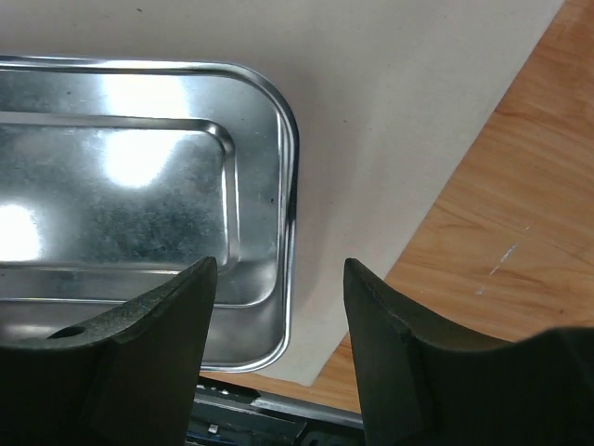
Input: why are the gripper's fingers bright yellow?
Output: they aren't yellow, the gripper's fingers are black.
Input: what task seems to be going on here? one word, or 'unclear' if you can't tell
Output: unclear
Input: How much is the distance from the tray at pixel (111,205) to the spot at (420,156)? Tell me briefly.
Output: Straight line: 6.6 inches.
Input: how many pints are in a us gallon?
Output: 8 pints
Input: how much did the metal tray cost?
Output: can't tell from the photo
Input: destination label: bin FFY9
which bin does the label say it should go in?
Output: the label says it should go in bin FFY9.
Input: Need depth of the spot at (46,146) from the camera. Tell me briefly.
Output: Estimated at 7.1 inches.
Input: how far away is the spot at (395,201) from the camera in this shot
Tell me briefly.
Output: Depth: 7.9 inches.
Input: what depth is the tray at pixel (111,205) at
Tell me briefly.
Output: Looks like 7.8 inches.
